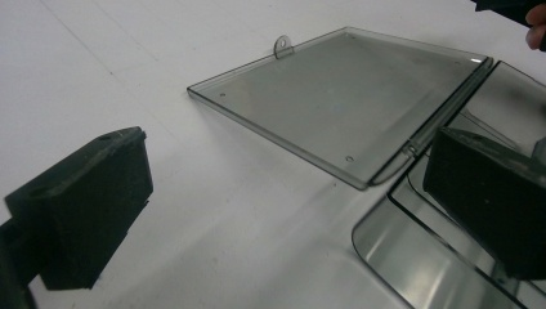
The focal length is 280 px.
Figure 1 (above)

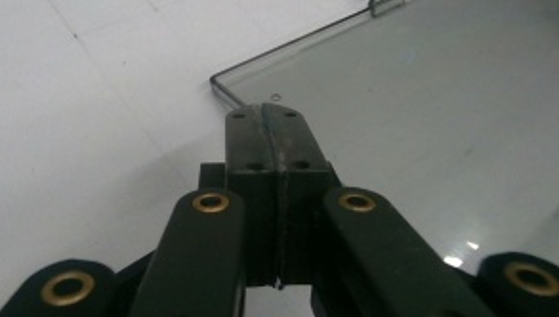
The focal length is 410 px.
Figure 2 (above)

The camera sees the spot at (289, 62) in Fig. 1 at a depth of 0.222 metres.
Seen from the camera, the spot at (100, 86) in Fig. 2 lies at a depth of 0.125 metres.
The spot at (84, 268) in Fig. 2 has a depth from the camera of 0.061 metres.
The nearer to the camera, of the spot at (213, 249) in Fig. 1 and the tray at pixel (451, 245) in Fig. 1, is the spot at (213, 249) in Fig. 1.
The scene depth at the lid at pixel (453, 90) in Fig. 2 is 0.168 metres.
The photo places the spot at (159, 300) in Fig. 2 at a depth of 0.053 metres.
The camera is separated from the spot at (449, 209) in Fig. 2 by 0.139 metres.
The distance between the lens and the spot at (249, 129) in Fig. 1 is 0.167 metres.
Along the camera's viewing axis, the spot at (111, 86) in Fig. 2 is 0.126 metres out.
